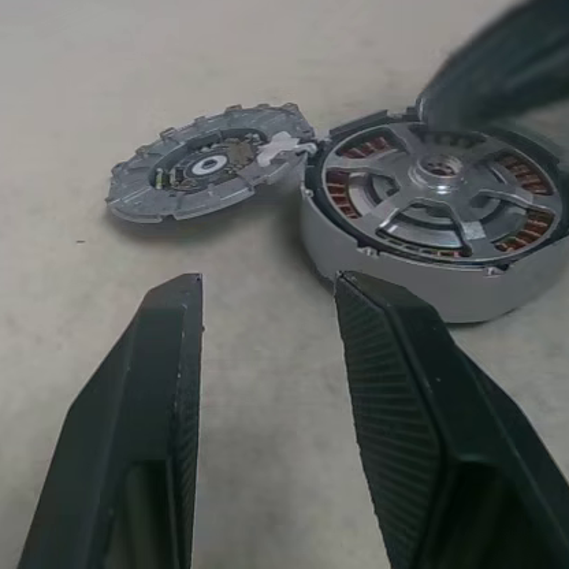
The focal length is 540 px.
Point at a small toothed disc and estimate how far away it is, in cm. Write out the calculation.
Pixel: (201, 168)
Endpoints: (107, 203), (310, 125)
Size in pixels = √((310 - 107)² + (203 - 125)²) = 217 px
True size ≈ 8.7 cm
Depth = focal length · true size / size in pixels = 540 · 8.7 / 217 = 21.6 cm
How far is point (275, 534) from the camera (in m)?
0.12
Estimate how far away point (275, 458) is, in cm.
13.8
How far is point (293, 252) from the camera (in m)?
0.20
